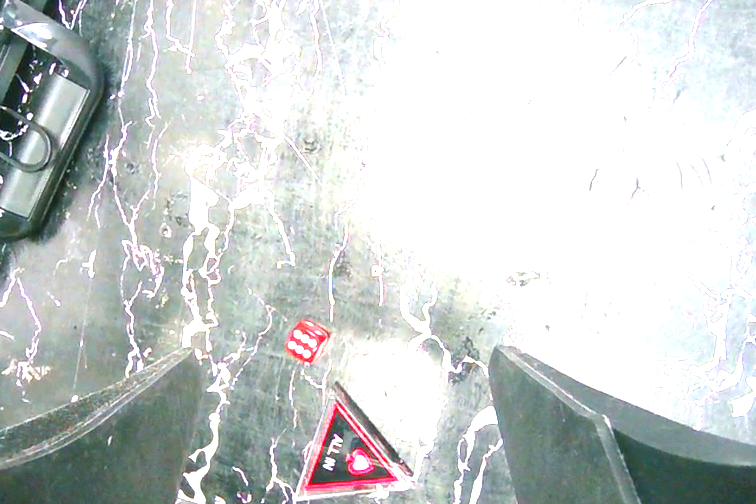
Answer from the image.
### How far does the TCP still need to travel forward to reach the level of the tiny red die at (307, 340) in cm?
~7.6 cm

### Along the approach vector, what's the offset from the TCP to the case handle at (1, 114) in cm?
~20.3 cm

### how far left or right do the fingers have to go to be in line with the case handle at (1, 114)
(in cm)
Left: 20.5 cm

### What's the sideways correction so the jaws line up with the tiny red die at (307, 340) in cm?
Left: 1.6 cm

